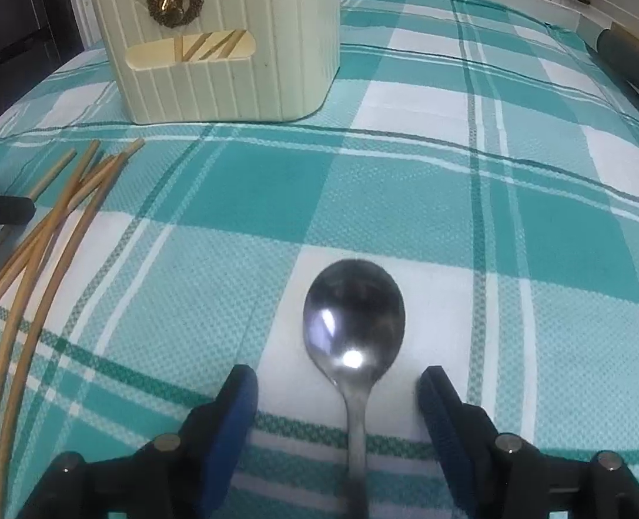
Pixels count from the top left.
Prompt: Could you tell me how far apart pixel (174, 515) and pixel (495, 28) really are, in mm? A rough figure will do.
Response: 584

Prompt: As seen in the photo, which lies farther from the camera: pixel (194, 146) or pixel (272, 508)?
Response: pixel (194, 146)

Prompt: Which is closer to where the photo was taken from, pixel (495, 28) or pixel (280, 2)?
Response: pixel (280, 2)

